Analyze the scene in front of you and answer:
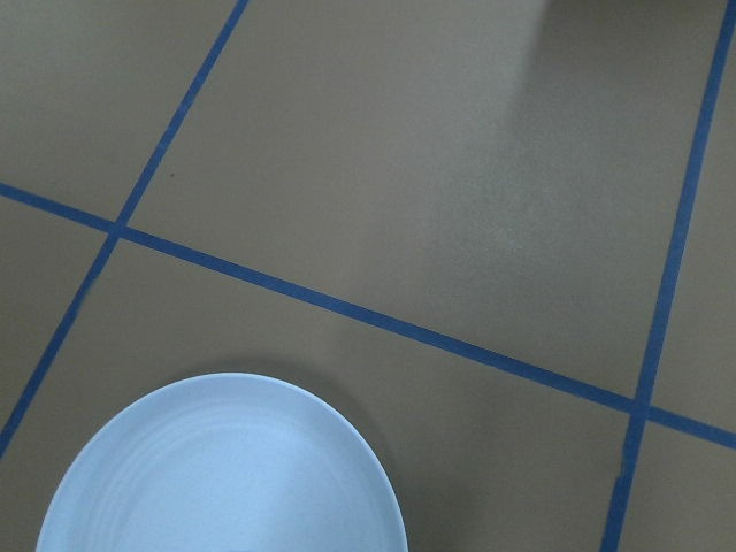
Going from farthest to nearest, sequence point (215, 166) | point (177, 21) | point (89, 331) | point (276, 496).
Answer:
point (177, 21) > point (215, 166) > point (89, 331) > point (276, 496)

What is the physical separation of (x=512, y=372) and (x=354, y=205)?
167 millimetres

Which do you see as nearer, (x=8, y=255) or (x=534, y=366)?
(x=534, y=366)

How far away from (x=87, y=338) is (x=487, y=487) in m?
0.300

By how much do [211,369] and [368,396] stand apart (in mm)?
113

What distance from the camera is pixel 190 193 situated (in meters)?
0.418

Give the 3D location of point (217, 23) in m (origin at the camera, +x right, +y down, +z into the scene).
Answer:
(-0.133, -0.220, 0.466)

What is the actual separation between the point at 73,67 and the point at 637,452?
538 mm

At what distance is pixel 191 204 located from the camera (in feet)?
1.364

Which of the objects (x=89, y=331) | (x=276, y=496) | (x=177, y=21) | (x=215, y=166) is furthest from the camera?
(x=177, y=21)

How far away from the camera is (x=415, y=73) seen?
0.436 metres

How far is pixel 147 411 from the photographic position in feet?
1.156

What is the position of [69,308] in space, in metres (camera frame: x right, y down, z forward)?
(-0.224, 0.026, 0.397)

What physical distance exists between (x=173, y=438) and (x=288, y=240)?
0.521ft

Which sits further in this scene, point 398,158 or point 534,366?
point 398,158

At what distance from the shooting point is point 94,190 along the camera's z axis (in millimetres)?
425

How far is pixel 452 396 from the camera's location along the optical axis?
361mm

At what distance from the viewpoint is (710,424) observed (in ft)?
1.125

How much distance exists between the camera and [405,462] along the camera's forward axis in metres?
0.352

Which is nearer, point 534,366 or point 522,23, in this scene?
point 534,366

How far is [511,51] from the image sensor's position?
0.435m

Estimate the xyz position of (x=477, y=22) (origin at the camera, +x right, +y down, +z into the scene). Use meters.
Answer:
(0.091, -0.212, 0.446)

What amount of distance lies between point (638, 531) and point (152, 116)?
1.533 ft
